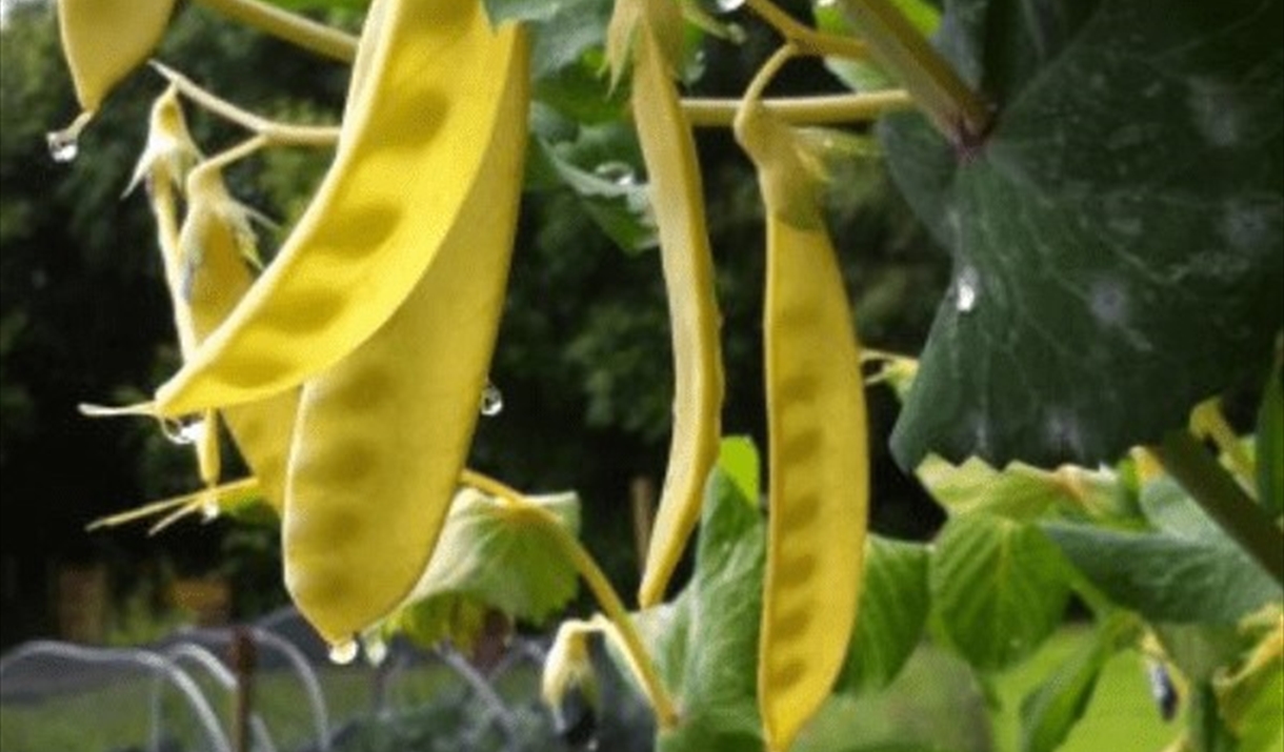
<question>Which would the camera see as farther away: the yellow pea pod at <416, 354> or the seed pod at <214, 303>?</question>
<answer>The seed pod, I'd say.</answer>
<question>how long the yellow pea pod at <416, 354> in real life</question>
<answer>Around 6.3 cm long.</answer>
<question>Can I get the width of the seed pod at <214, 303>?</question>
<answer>My estimate is 0.8 cm.</answer>
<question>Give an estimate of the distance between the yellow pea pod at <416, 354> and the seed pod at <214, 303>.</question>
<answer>They're about 8.3 cm apart.</answer>
